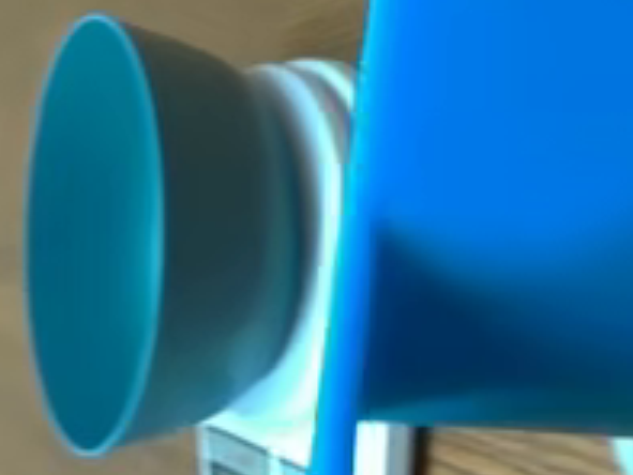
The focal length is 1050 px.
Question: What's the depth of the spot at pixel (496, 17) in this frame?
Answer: 3.5 inches

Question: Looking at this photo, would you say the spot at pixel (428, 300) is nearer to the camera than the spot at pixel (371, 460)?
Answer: yes

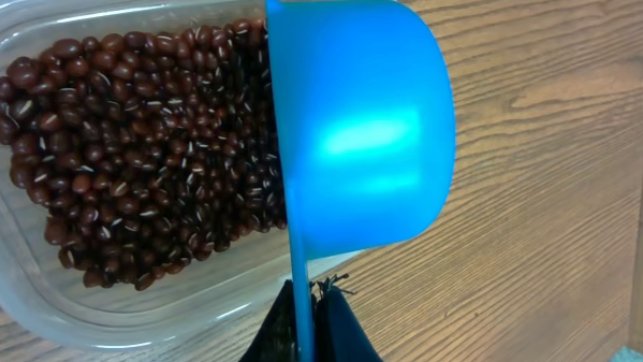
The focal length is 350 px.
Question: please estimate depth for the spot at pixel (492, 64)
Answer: 10.8 inches

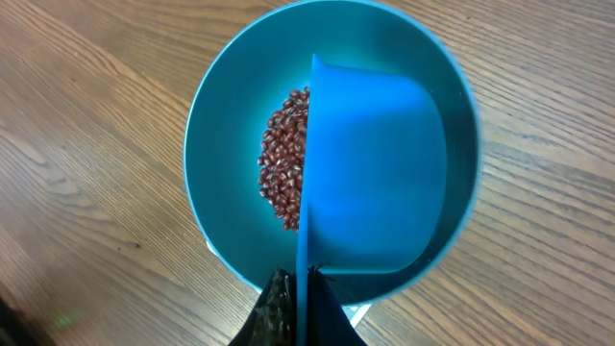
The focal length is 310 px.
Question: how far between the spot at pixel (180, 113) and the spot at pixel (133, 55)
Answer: 3.8 inches

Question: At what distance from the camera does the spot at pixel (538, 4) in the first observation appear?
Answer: 3.5 inches

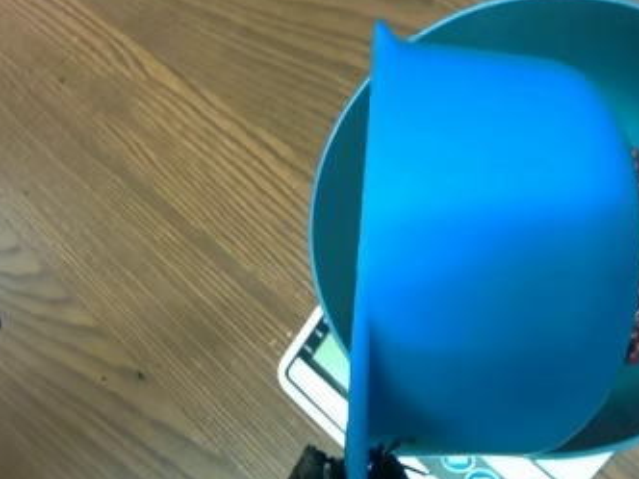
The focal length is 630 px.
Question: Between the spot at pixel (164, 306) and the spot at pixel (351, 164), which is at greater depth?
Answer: the spot at pixel (164, 306)

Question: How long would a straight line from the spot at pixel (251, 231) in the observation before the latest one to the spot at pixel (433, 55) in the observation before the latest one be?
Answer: 6.1 inches

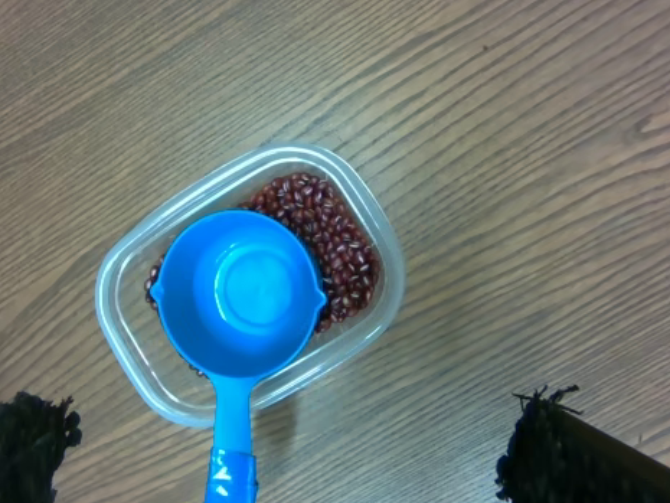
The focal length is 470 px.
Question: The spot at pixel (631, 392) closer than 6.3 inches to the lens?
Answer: no

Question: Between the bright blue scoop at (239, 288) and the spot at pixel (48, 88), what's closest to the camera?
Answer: the bright blue scoop at (239, 288)

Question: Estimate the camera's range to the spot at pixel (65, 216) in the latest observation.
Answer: 12.5 inches

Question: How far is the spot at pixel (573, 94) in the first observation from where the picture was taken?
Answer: 3.5 inches

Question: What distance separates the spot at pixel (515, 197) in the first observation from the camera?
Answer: 3.5 inches

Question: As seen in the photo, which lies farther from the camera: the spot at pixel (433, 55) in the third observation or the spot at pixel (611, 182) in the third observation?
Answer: the spot at pixel (611, 182) in the third observation

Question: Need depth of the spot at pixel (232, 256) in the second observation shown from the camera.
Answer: 8.0 inches

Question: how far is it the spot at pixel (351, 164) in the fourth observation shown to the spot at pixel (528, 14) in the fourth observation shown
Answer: 3.6 inches

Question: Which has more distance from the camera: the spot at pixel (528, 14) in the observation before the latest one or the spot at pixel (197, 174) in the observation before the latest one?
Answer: the spot at pixel (197, 174) in the observation before the latest one

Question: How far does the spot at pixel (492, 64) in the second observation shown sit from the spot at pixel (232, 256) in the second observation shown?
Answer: 9.6 inches

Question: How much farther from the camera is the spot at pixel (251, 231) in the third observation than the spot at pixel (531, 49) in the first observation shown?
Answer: 5.0 inches

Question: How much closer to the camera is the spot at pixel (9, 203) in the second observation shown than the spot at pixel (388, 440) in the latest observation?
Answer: 6.5 inches

